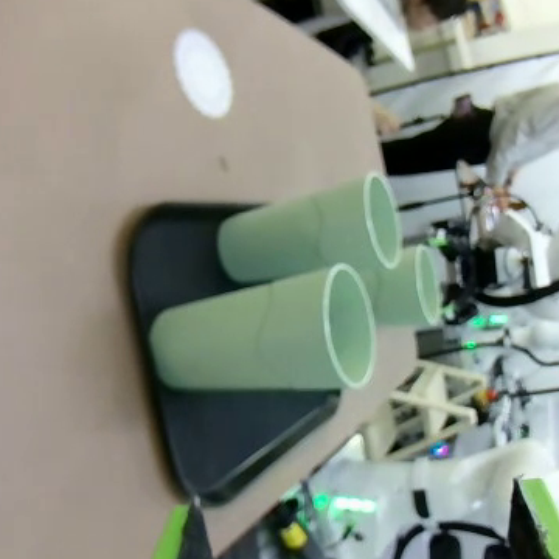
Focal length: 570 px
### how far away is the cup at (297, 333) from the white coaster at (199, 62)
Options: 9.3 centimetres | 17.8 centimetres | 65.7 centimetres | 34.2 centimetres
34.2 centimetres

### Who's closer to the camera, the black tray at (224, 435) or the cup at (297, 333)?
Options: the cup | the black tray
the cup

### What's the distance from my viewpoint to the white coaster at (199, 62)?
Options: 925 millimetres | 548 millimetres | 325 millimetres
548 millimetres

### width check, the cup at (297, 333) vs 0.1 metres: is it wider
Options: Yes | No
No

